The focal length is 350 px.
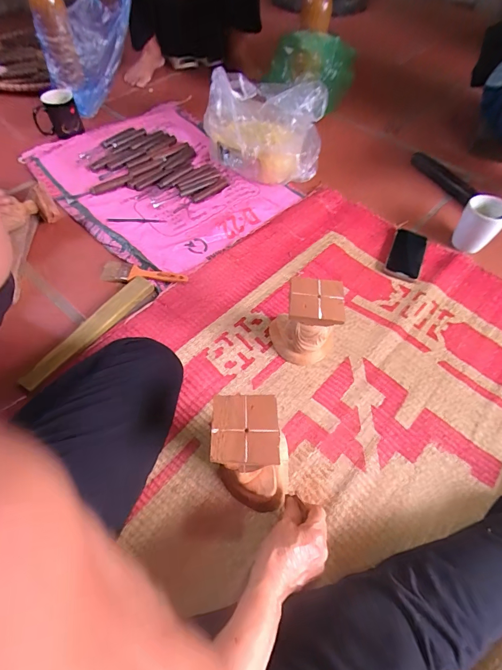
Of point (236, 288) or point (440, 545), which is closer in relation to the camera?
point (440, 545)

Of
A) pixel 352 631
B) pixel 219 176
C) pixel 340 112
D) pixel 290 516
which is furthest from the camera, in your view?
pixel 340 112

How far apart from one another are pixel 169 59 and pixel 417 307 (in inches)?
39.42

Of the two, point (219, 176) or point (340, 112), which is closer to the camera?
point (219, 176)

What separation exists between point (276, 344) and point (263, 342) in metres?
0.03

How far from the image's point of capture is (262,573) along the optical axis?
0.38m

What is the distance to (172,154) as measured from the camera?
0.90m

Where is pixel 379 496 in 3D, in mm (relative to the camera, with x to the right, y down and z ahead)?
(191, 240, 520)

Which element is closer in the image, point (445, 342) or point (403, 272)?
point (445, 342)

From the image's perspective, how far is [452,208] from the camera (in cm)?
84.8

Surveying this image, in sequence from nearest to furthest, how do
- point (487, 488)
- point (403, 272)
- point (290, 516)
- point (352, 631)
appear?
1. point (352, 631)
2. point (290, 516)
3. point (487, 488)
4. point (403, 272)

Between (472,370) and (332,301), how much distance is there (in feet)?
1.09

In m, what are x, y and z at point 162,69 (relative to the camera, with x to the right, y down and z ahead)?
(-0.270, -0.805, 1.063)

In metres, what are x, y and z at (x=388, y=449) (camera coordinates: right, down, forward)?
(0.219, 0.181, 0.557)

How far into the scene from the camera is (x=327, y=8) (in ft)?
2.83

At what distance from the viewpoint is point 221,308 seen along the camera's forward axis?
2.244ft

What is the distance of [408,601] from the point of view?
0.37 metres

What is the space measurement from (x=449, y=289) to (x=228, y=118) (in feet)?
2.03

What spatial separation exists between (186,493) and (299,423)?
0.20m

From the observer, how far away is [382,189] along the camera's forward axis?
2.793ft

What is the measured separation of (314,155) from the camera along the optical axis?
2.787ft

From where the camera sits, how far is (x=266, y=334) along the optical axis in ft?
2.14

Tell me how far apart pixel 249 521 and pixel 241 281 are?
43.2cm
